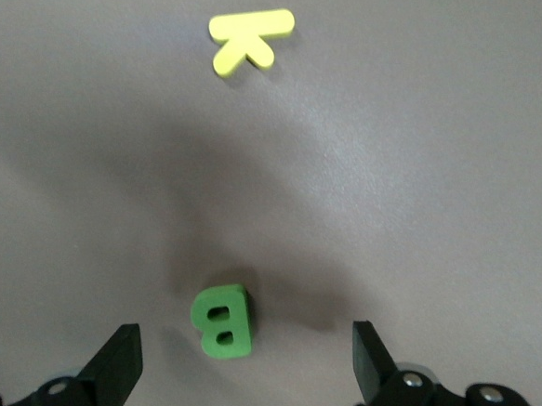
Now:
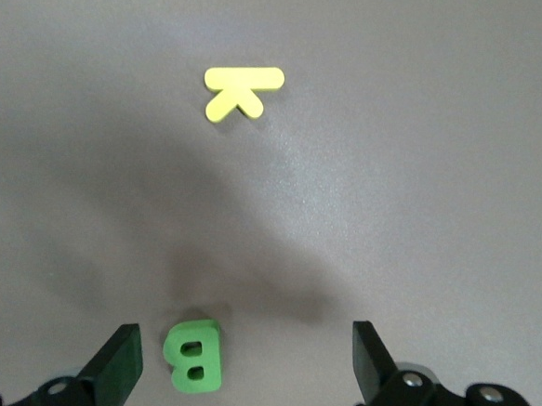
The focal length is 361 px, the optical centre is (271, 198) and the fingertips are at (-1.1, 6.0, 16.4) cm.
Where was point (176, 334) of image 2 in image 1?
[202, 300]
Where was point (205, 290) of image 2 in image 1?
[229, 254]
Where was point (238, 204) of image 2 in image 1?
[255, 163]
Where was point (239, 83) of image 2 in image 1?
[246, 30]
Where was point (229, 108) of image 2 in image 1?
[237, 59]
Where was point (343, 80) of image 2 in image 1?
[360, 17]
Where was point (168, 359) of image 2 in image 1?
[196, 324]
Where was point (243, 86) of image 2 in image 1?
[250, 34]
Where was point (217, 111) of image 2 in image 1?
[225, 64]
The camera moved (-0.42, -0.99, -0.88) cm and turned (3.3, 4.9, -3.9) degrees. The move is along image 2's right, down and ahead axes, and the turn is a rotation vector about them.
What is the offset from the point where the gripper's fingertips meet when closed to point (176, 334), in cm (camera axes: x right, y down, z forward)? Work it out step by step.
In image 1: (202, 300)
Lens distortion: small
Without the rotation = (202, 300) rotated by (-3.3, -4.9, 3.9) degrees = (160, 319)
Shift in x = 160 - 176 = -16 px
Pixels from centre = 160 - 271 = -111 px
Depth = (focal length * move right - pixels from centre * move ahead) / shift = (361 * (-0.42) - (-111) * (-0.88)) / (-16) = (-151.62 - 97.68) / (-16) = -249.3 / (-16) = 15.6 cm
Right of the camera = (x - centre x) * depth / focal length = (176 - 271) * 15.6 / 361 = -4.1 cm
Down from the camera = (y - centre y) * depth / focal length = (334 - 198) * 15.6 / 361 = 5.9 cm
From the fingertips = (right, down, depth) - fingertips = (-4.1, 5.9, 15.6) - (-1.1, 6.0, 16.4) = (-3.0, -0.1, -0.8) cm
Is that point where the fingertips would close? maybe
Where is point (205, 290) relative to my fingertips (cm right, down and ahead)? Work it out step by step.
In image 1: (229, 254)
Lens distortion: small
Without the rotation = (229, 254) rotated by (-3.3, -4.9, 3.9) degrees = (192, 272)
Shift in y = 272 - 290 = -18 px
Pixels from centre = 272 - 198 = 74 px
Depth = (focal length * move down - pixels from centre * move ahead) / shift = (361 * (-0.99) - 74 * (-0.88)) / (-18) = (-357.39 - (-65.12)) / (-18) = -292.27 / (-18) = 16.2 cm
Right of the camera = (x - centre x) * depth / focal length = (205 - 271) * 16.2 / 361 = -3.0 cm
Down from the camera = (y - centre y) * depth / focal length = (290 - 198) * 16.2 / 361 = 4.1 cm
From the fingertips = (right, down, depth) - fingertips = (-3.0, 4.1, 16.2) - (-1.1, 6.0, 16.4) = (-1.9, -1.9, -0.2) cm
Is that point where the fingertips would close? no
